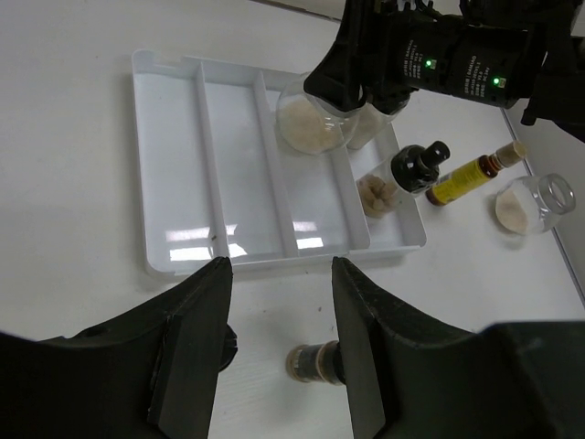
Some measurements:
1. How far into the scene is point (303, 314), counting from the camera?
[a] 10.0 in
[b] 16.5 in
b
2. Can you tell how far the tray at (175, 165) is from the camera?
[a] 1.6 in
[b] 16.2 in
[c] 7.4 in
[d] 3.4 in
b
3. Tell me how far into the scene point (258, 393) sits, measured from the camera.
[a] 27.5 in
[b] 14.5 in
b
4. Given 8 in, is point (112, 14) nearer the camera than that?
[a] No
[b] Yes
a
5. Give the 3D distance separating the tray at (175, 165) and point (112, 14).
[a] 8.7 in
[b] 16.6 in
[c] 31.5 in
a
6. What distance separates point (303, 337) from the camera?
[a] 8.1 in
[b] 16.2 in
b
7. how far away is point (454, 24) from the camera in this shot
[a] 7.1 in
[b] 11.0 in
b
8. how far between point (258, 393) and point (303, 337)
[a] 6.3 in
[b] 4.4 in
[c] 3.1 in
c
